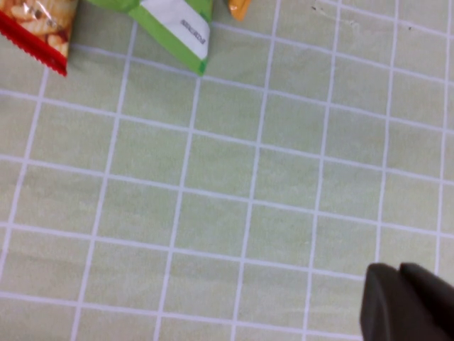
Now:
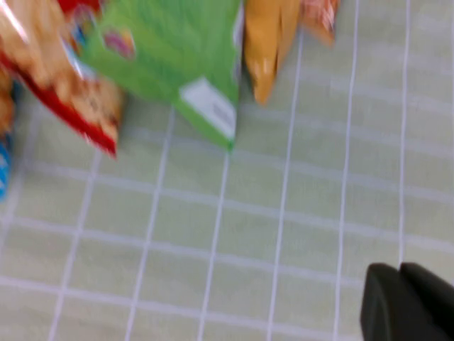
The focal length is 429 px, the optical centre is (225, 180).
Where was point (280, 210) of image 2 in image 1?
[256, 140]
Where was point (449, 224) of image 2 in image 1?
[436, 156]
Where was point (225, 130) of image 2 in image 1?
[196, 49]
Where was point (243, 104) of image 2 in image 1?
[217, 18]
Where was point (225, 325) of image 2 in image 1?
[194, 261]
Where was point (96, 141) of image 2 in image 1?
[42, 57]
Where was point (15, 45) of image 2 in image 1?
out of view
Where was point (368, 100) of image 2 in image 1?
[357, 18]
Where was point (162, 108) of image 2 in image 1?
[122, 19]
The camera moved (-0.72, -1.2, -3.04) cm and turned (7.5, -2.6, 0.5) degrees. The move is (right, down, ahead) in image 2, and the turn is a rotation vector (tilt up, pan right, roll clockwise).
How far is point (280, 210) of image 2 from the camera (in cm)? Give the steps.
In image 1: (256, 140)
Lens distortion: small
With the camera's turn undone = (256, 140) rotated by (-7.5, 2.6, -0.5) degrees = (275, 196)
Disparity in y = 196 - 210 = -14 px
Pixels from centre = 196 - 180 = 16 px
Depth = (focal length · move down - pixels from centre · move ahead) / disparity = (429 · (-1.2) - 16 · (-3.04)) / (-14) = (-514.8 - (-48.64)) / (-14) = -466.16 / (-14) = 33.3 cm
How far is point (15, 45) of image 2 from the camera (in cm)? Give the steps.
In image 1: out of view, so can't triangulate
Depth by eye ≈ 25.2 cm
